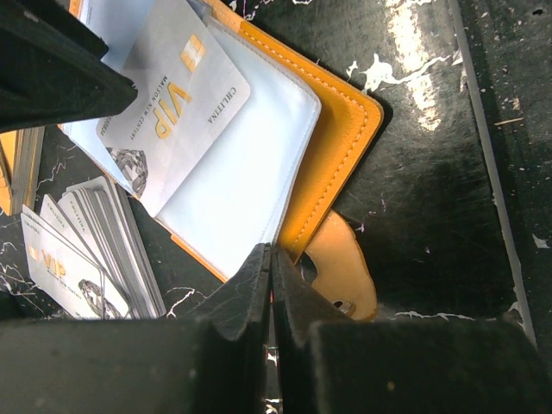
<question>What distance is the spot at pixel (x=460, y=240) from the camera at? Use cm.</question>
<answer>11.4 cm from the camera.</answer>
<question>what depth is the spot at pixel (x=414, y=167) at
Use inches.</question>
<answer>It's roughly 4.5 in from the lens.</answer>
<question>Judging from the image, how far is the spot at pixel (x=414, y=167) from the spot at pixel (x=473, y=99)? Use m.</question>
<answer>Around 0.025 m.</answer>
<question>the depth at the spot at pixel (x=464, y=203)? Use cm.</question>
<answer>11.0 cm.</answer>
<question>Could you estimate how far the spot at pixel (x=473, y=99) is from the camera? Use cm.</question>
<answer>Looks like 10.3 cm.</answer>
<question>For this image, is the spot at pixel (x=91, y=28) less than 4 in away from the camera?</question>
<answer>No</answer>
